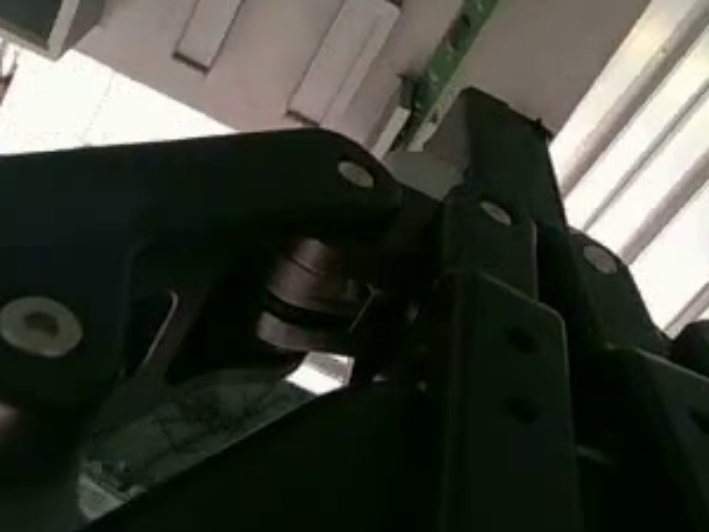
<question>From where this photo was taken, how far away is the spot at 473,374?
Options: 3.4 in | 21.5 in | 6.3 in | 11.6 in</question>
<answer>3.4 in</answer>
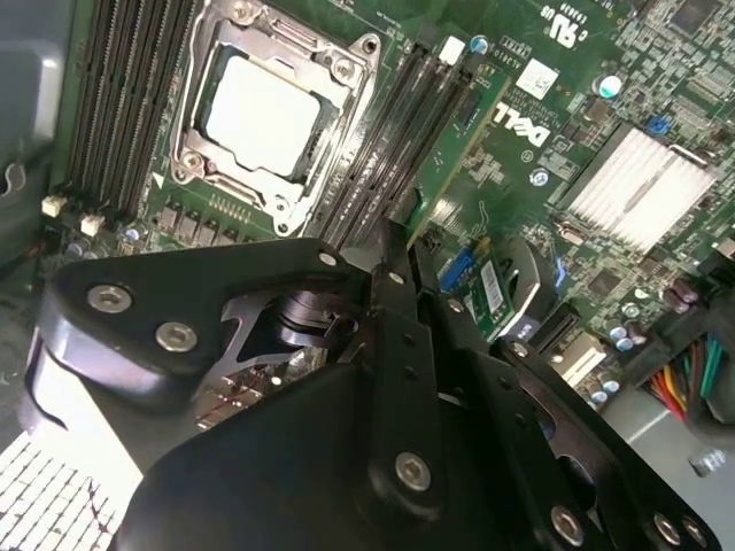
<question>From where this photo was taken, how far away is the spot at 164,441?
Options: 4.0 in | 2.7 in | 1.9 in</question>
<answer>2.7 in</answer>
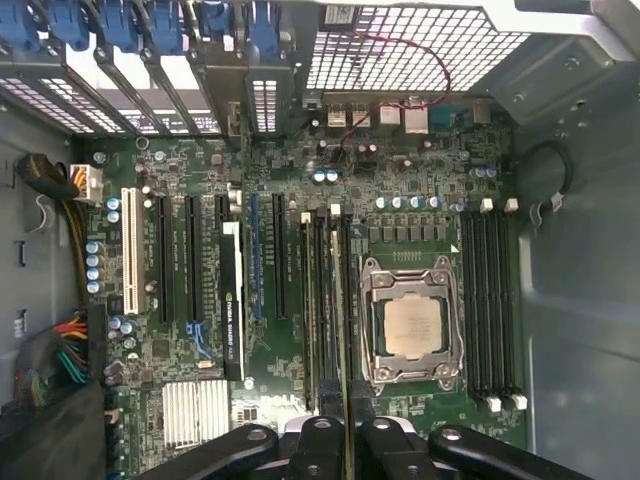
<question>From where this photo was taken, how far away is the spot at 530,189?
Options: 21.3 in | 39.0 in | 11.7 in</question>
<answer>11.7 in</answer>
